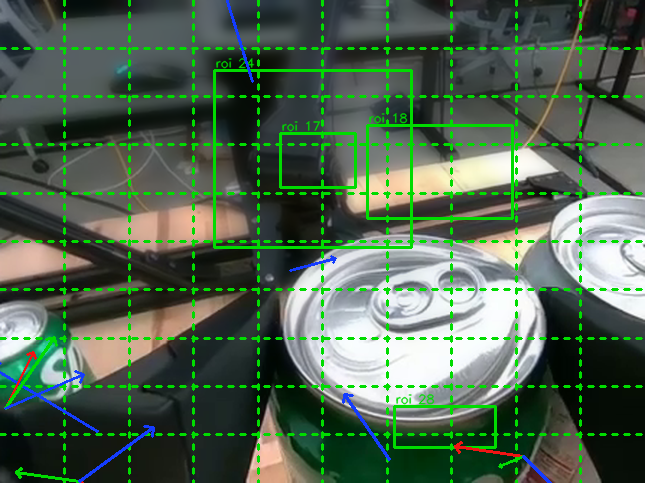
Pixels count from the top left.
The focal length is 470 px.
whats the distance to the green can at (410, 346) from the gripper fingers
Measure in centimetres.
2.0
